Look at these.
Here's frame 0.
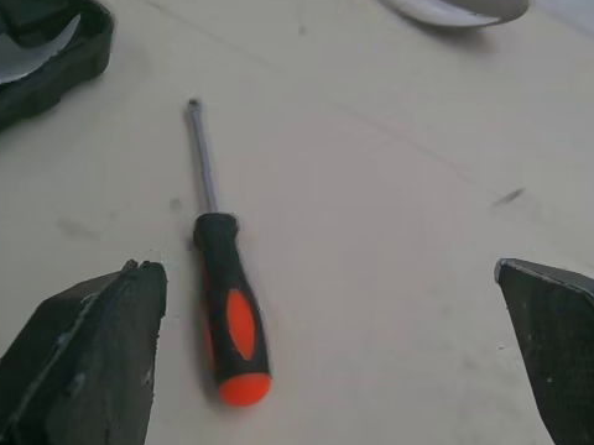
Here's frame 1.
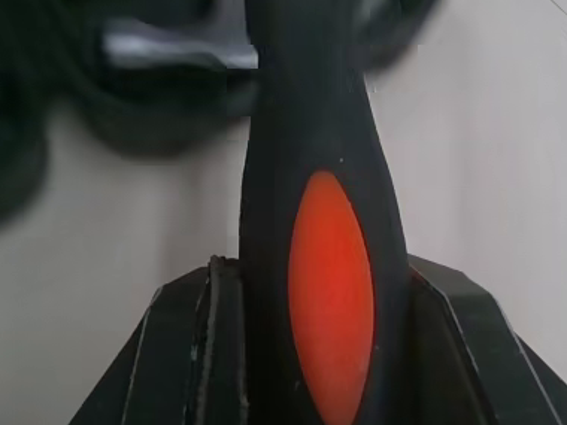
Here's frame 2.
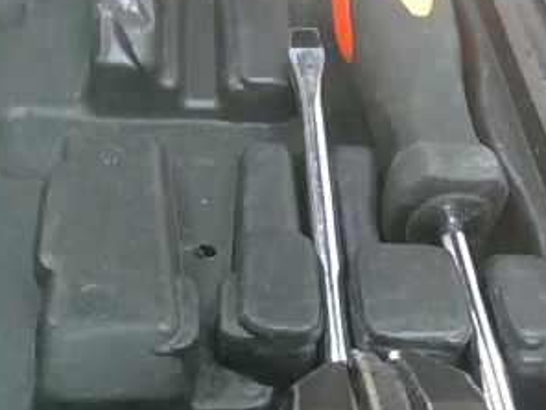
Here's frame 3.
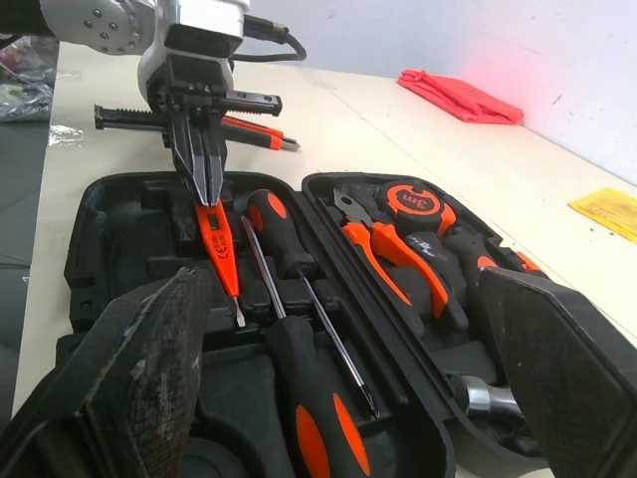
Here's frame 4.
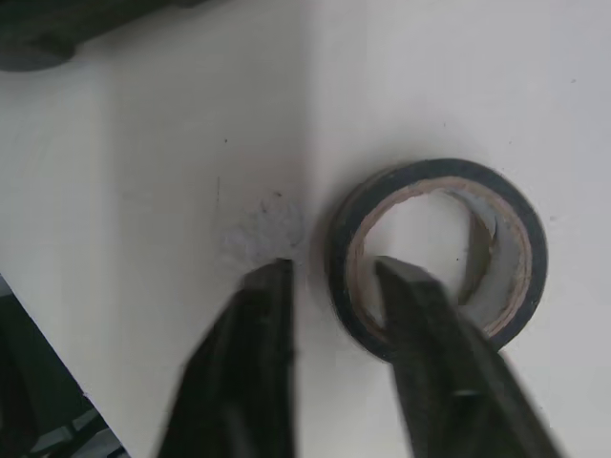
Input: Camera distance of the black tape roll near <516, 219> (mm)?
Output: 92 millimetres.
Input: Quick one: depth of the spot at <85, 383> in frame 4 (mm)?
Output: 108 millimetres.
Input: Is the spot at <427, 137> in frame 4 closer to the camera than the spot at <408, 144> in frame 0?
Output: Yes.
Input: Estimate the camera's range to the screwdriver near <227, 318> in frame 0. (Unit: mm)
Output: 200 millimetres.
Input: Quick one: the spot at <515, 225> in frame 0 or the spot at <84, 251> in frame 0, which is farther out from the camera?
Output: The spot at <515, 225> in frame 0.
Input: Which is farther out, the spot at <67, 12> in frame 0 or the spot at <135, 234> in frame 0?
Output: The spot at <67, 12> in frame 0.
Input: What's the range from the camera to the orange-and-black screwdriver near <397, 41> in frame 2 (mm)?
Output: 152 millimetres.
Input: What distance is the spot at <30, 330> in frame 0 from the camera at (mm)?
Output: 65 millimetres.
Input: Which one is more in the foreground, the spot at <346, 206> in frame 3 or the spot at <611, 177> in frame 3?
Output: The spot at <346, 206> in frame 3.
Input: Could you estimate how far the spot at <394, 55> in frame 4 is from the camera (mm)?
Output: 98 millimetres.
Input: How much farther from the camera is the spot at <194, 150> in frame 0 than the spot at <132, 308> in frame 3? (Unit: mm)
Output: 215 millimetres.
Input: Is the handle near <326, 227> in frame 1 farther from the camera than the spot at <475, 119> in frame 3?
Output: No.
